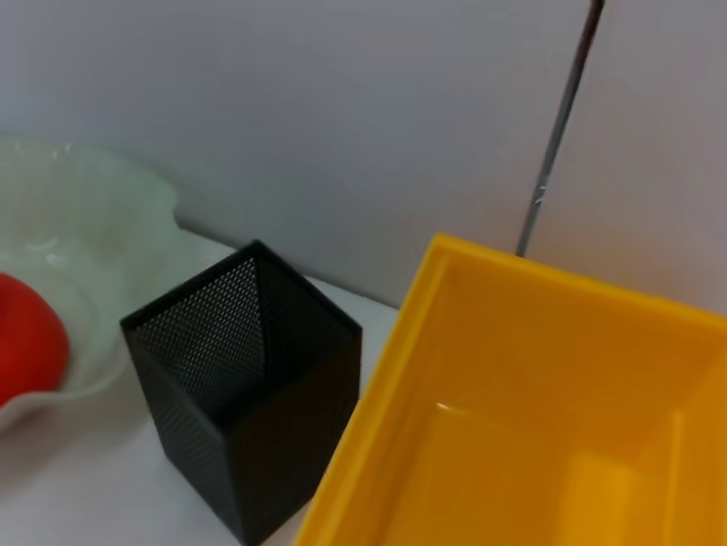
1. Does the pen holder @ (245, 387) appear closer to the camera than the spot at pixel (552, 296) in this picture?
no
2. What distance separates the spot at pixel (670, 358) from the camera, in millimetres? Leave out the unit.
309
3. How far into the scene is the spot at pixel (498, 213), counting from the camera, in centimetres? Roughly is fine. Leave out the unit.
36
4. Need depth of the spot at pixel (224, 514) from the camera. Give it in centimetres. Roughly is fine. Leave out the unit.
32
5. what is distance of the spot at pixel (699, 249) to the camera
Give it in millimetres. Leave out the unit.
326
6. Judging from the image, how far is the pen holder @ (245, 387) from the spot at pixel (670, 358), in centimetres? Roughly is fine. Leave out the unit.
21
